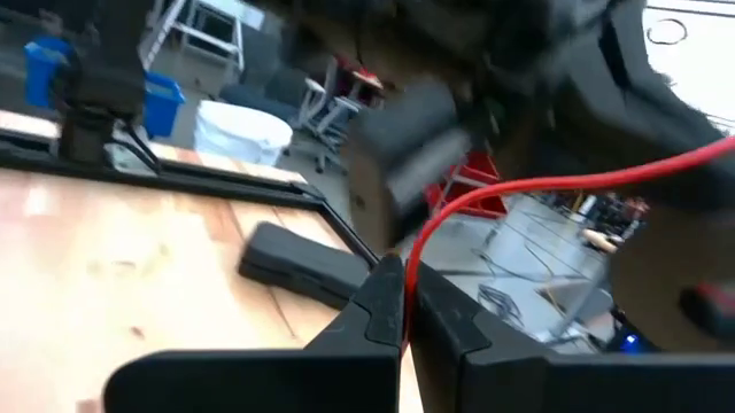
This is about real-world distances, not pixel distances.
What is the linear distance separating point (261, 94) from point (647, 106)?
2.99 meters

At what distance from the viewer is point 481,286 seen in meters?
2.78

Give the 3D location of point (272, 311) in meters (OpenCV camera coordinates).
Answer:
(-0.105, 0.111, 0.402)

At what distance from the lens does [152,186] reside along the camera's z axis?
20.31 inches

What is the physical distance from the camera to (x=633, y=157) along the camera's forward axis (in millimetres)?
123

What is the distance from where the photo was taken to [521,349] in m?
0.06

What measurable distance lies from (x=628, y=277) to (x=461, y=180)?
311.1cm

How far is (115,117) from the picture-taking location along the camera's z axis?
1.516 feet

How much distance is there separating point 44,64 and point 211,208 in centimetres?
148.9

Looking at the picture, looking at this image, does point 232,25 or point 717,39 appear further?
point 232,25

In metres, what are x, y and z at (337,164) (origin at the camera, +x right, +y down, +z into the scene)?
(-0.327, -0.447, 3.774)

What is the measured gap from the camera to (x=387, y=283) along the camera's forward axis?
8.6 cm

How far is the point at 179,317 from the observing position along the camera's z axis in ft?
1.12

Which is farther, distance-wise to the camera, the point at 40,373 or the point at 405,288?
the point at 40,373

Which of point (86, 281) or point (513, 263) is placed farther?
point (513, 263)

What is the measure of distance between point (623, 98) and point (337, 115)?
3.55 meters

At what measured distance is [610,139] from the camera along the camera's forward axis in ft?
0.40
